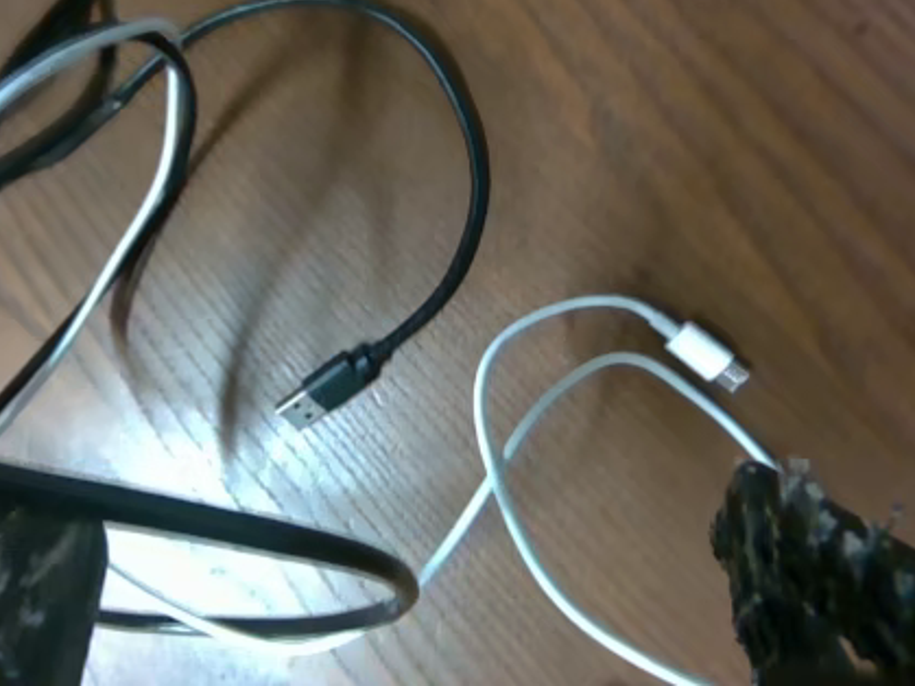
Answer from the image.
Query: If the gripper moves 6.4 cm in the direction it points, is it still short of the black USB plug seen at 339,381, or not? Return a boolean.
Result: true
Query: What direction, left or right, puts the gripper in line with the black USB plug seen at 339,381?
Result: left
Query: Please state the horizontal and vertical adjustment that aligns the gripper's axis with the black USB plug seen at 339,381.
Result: left by 1.8 cm / down by 5.2 cm
